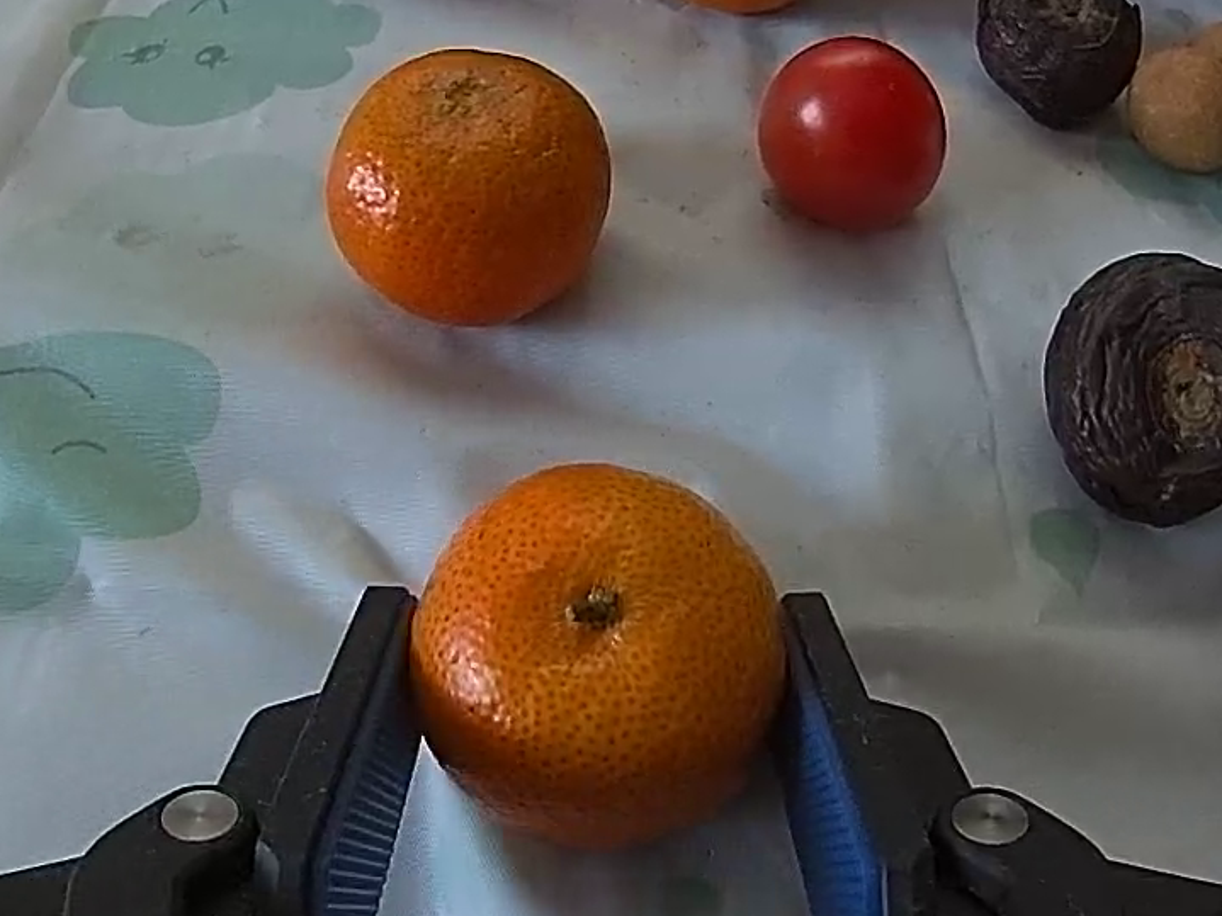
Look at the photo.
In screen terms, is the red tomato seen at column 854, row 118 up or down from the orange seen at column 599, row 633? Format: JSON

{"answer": "up"}

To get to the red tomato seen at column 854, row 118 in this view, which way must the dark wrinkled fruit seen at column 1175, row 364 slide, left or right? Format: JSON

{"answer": "left"}

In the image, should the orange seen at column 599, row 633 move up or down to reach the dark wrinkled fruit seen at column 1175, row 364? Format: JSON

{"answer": "up"}

